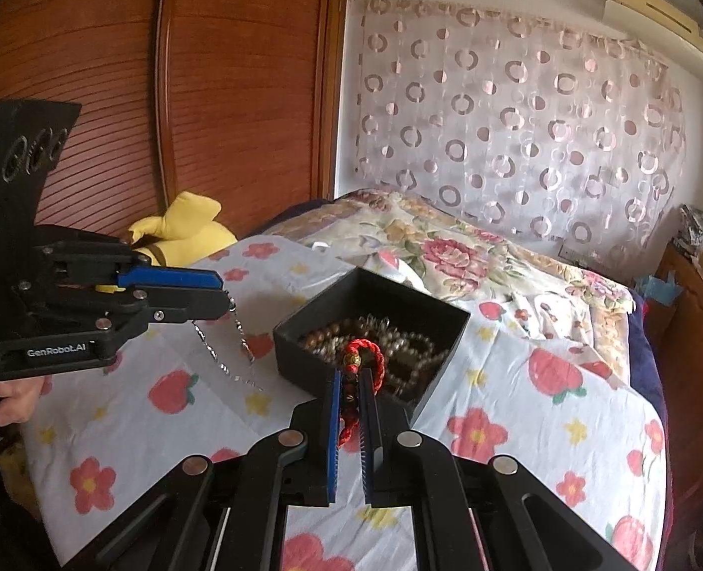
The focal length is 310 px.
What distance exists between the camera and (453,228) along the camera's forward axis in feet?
4.20

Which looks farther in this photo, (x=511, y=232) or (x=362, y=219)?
(x=511, y=232)

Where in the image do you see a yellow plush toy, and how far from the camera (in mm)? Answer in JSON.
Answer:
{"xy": [185, 229], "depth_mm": 653}

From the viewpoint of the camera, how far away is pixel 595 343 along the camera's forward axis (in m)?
0.70

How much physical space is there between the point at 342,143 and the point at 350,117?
21.9 cm

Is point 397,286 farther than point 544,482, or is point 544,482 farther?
point 397,286

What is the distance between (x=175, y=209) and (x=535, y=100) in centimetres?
192.5

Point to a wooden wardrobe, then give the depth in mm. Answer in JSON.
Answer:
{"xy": [200, 90], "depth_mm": 697}

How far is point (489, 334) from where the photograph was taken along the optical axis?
332 millimetres

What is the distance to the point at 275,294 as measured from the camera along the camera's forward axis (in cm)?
37.2

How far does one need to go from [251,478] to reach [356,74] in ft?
7.86

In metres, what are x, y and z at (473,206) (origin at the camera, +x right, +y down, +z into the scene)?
(0.818, -0.538, 1.921)

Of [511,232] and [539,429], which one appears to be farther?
[511,232]

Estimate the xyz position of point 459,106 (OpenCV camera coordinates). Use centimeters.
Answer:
(68.3, -114.8, 164.1)

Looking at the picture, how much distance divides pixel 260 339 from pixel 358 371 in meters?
0.21

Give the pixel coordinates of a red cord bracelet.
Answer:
[362, 358]

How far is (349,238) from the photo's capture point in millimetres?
1051

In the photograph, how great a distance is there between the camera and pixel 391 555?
0.466ft

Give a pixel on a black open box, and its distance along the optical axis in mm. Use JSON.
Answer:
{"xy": [295, 346], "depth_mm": 229}

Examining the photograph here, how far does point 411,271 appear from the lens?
78.8 cm

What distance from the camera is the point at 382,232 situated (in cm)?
114.7
